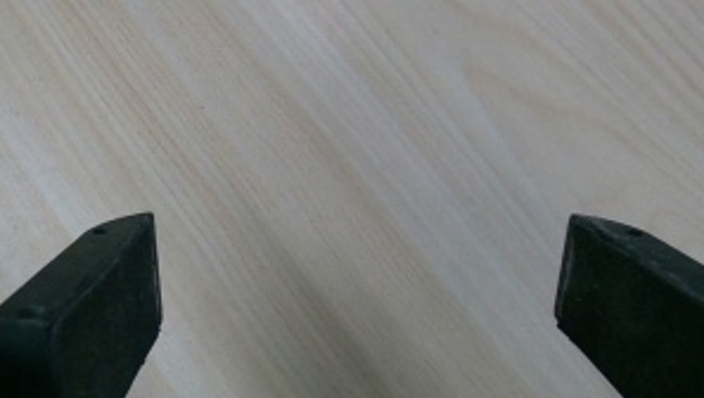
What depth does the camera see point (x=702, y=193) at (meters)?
The depth is 0.172 m.
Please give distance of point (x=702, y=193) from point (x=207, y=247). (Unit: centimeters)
Just about 15.7 cm.
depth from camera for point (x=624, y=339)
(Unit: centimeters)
Looks like 8.4 cm.
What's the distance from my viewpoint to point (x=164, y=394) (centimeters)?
Roughly 14.0 cm from the viewpoint.
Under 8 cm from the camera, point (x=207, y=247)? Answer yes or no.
no
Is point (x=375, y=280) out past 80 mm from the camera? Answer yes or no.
yes
